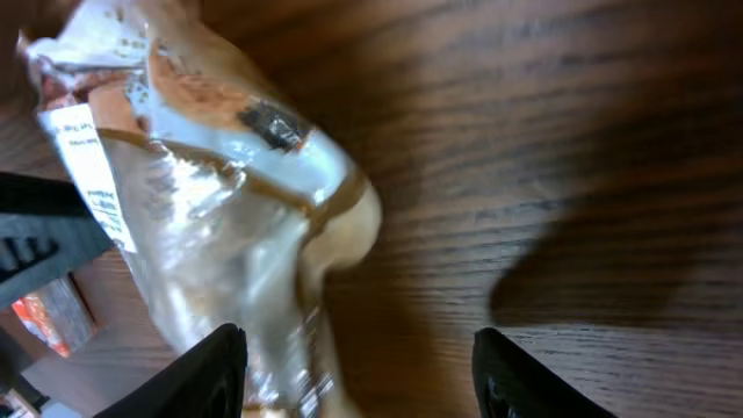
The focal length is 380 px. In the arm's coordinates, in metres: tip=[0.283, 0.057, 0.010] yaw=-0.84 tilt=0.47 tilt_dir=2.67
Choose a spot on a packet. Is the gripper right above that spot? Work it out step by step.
Packet: pixel (233, 202)
Spot straight below the gripper: (398, 292)
Offset right in the image ≈ -0.040 m
Offset up in the image ≈ 0.029 m
Image right, in the arm's axes = (cos(yaw), sin(yaw)) = (cos(-0.84), sin(-0.84)) = (0.667, -0.745)
Image up, in the arm's axes = (-sin(yaw), cos(yaw)) = (0.745, 0.667)
Move = offset right × image right + offset up × image up = -0.040 × (0.667, -0.745) + 0.029 × (0.745, 0.667) = (-0.005, 0.049) m
Target = tip + move = (0.283, 0.057) + (-0.005, 0.049) = (0.278, 0.106) m
Length of the move = √((-0.005)² + 0.049²) = 0.049 m
Lined up (within 0.02 m)? 0.049 ≥ 0.02, so no
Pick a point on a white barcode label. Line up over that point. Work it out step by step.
White barcode label: pixel (67, 123)
Spot straight below the gripper: (398, 292)
Offset right in the image ≈ -0.099 m
Offset up in the image ≈ 0.041 m
Image right, in the arm's axes = (cos(yaw), sin(yaw)) = (cos(-0.84), sin(-0.84)) = (0.667, -0.745)
Image up, in the arm's axes = (-sin(yaw), cos(yaw)) = (0.745, 0.667)
Move = offset right × image right + offset up × image up = -0.099 × (0.667, -0.745) + 0.041 × (0.745, 0.667) = (-0.035, 0.101) m
Target = tip + move = (0.283, 0.057) + (-0.035, 0.101) = (0.248, 0.158) m
Length of the move = √((-0.035)² + 0.101²) = 0.107 m
Already lined up (within 0.02 m)? 0.107 ≥ 0.02, so no
